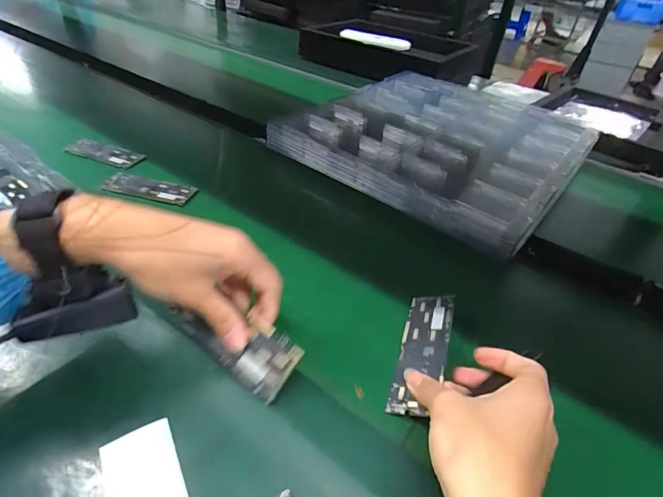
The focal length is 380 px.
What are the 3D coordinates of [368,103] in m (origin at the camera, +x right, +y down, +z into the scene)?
(0.069, -0.273, 0.723)

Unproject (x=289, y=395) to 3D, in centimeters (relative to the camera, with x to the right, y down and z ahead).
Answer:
(-3.4, 11.9, 31.2)

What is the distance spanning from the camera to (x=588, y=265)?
45.1 centimetres

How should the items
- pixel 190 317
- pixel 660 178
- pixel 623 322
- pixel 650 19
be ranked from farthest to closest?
pixel 650 19, pixel 660 178, pixel 623 322, pixel 190 317

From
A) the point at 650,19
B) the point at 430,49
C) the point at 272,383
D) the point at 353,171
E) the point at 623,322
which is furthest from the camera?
the point at 650,19

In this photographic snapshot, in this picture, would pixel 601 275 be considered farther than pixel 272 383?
Yes

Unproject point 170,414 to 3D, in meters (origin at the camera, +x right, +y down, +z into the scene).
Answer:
(-0.125, 0.129, 0.299)

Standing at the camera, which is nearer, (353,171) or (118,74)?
(353,171)

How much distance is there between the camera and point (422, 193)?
49.5 centimetres

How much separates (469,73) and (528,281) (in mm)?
678

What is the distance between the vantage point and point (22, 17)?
1.460 m

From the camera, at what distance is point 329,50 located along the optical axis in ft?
3.311

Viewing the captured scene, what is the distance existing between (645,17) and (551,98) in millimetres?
1845

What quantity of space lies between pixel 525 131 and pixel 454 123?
114mm

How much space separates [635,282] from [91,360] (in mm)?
554

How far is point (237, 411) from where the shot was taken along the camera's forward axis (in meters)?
0.299

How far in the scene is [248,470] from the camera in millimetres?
270

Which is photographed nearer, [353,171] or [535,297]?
[535,297]

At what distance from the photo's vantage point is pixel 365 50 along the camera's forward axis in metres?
0.945

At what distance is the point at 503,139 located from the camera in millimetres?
634

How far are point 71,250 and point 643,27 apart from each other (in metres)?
2.747

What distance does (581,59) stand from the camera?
2.132 m

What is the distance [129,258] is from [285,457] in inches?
7.09
